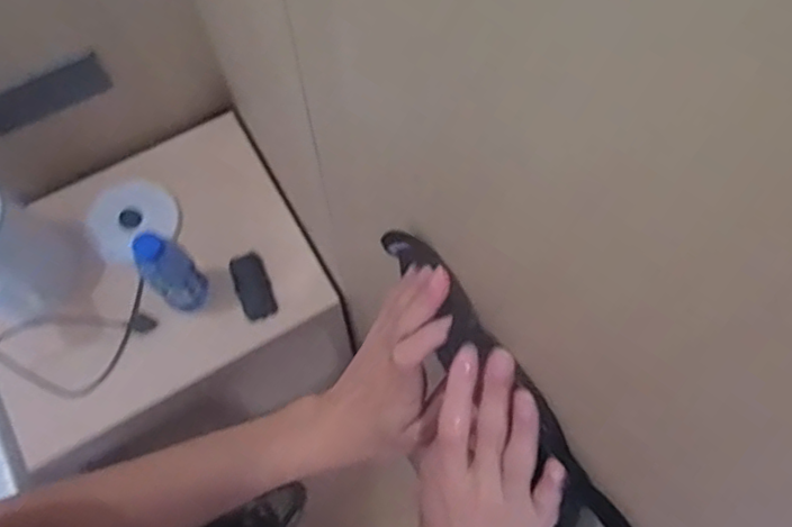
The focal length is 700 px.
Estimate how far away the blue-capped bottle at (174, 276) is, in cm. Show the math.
Endpoints: (138, 234), (201, 308)
True size ≈ 12.8 cm
Size in pixels = sqrt((201 - 138)^2 + (308 - 234)^2) = 97 px
Distance from the camera = focal length * true size / size in pixels = 700 * 12.8 / 97 = 92.4 cm
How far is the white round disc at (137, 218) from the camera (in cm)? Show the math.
Endpoints: (92, 243), (172, 194)
True size ≈ 13.8 cm
Size in pixels = sqrt((172 - 92)^2 + (243 - 194)^2) = 94 px
Distance from the camera = focal length * true size / size in pixels = 700 * 13.8 / 94 = 102.8 cm
